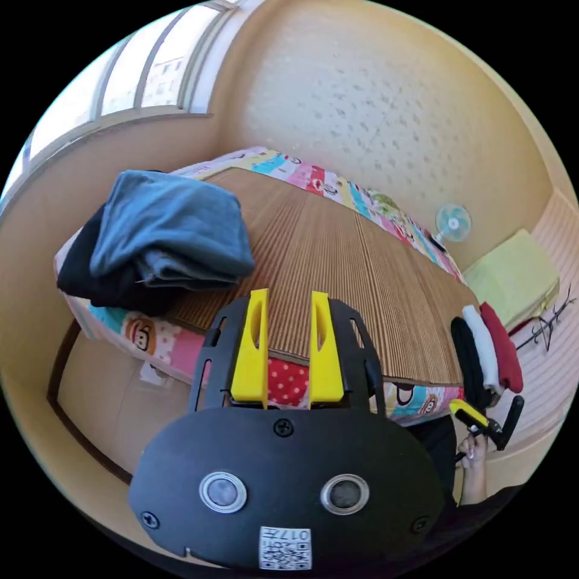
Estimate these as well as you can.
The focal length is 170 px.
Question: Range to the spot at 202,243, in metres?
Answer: Its depth is about 0.238 metres.

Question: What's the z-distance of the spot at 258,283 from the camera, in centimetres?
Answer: 38.7 centimetres from the camera.

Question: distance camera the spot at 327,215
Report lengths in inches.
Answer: Its depth is about 29.3 inches.

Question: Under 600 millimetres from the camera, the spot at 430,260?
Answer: no

